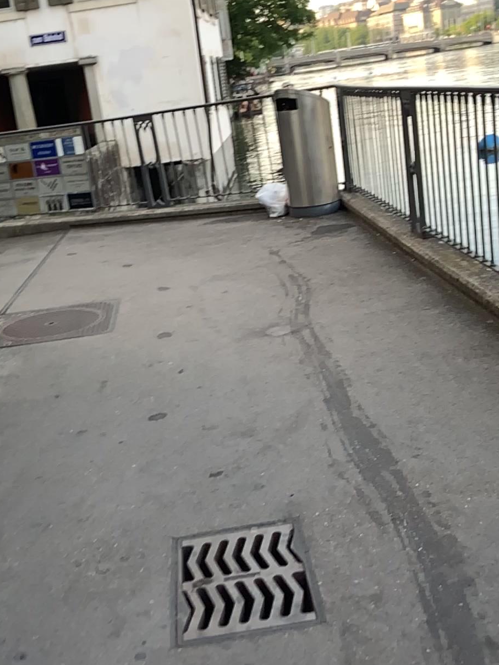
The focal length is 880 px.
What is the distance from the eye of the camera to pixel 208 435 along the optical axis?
3.58 meters

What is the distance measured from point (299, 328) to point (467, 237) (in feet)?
3.65

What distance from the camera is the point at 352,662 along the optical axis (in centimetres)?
216

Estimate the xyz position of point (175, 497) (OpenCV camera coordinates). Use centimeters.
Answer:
(-26, 58, 310)

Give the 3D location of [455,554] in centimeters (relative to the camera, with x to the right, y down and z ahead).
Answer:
(58, 63, 252)

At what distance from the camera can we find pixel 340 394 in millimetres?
3816

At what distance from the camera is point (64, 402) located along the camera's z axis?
4.12 m

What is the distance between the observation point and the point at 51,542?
2891 mm

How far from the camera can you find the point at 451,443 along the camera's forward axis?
3.18 metres

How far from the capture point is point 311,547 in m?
2.68

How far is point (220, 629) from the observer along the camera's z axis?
2360 mm

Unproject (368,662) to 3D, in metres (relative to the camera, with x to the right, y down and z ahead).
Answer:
(0.29, 0.79, 2.15)

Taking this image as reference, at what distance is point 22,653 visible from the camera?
7.73ft
